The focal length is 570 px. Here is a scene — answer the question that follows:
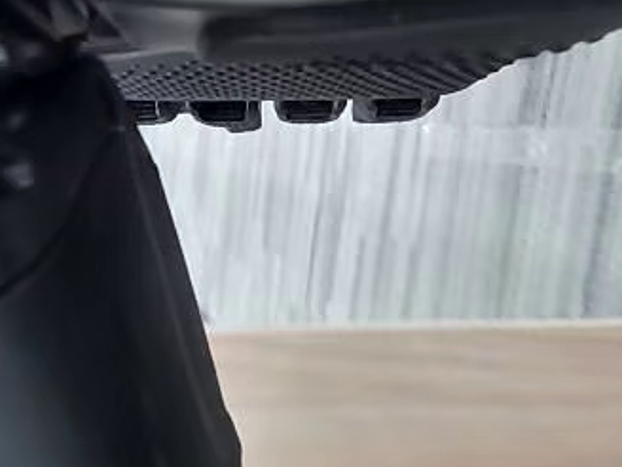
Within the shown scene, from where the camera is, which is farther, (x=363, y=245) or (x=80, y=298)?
(x=363, y=245)

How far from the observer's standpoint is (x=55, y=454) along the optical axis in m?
0.047

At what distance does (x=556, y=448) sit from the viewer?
1.379ft

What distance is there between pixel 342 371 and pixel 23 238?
0.971 ft

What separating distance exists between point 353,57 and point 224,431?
0.053 meters

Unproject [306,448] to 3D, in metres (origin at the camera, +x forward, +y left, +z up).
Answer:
(0.317, 0.003, -0.119)

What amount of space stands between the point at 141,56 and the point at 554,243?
87.7 cm

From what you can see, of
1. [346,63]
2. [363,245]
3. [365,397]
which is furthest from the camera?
[363,245]

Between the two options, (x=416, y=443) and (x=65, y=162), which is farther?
(x=416, y=443)

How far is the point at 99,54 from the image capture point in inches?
2.38

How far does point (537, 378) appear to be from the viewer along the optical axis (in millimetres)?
406

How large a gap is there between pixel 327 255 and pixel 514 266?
290 mm

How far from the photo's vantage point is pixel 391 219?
2.958 ft

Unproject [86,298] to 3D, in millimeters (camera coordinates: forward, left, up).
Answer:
(48, 20, -6)

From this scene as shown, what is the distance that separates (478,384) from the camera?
0.379 m

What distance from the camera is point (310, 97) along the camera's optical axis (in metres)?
0.092

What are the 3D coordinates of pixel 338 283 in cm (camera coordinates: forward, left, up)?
(87.2, -4.0, -7.6)

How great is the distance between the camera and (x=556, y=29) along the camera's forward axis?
6.5 cm

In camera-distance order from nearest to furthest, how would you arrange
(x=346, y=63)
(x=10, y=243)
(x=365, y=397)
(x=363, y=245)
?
1. (x=10, y=243)
2. (x=346, y=63)
3. (x=365, y=397)
4. (x=363, y=245)

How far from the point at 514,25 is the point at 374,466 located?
321 mm

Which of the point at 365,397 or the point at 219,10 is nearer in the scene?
the point at 219,10

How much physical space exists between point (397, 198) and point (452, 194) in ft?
0.328

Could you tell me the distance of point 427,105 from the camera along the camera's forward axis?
0.354ft
